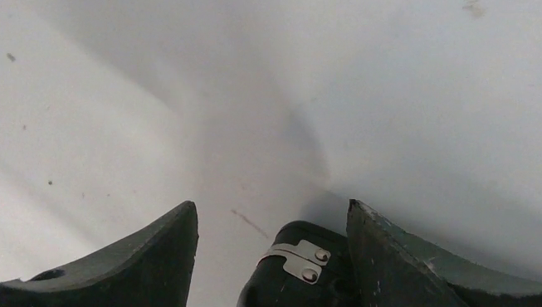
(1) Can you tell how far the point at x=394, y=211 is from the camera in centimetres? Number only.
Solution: 16
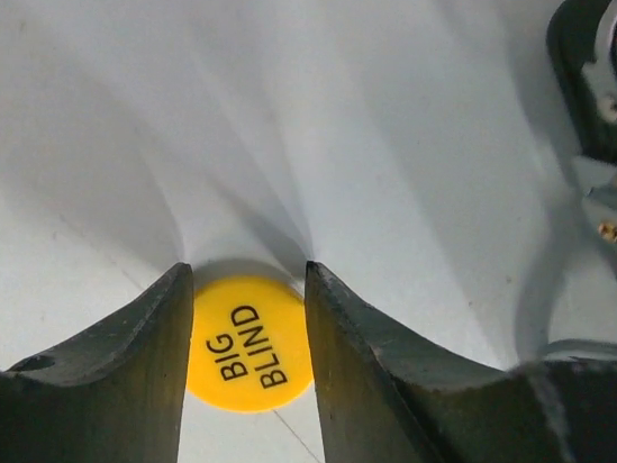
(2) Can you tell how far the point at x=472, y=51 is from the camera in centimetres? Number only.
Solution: 13
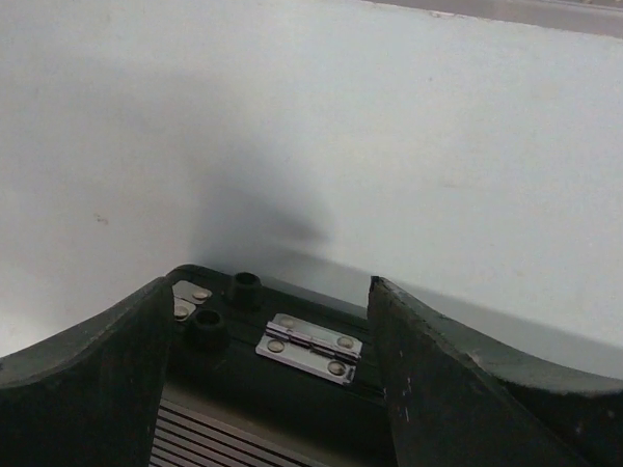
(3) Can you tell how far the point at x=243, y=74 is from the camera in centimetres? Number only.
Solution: 16
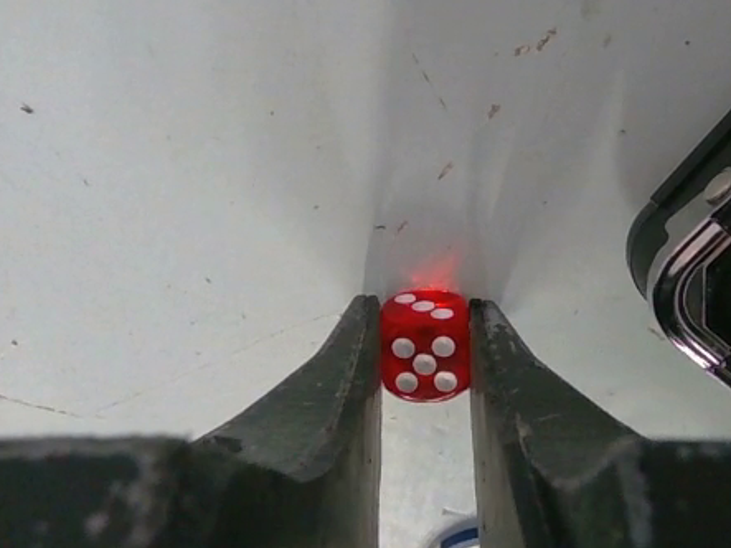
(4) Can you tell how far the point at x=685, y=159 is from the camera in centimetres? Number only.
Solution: 12
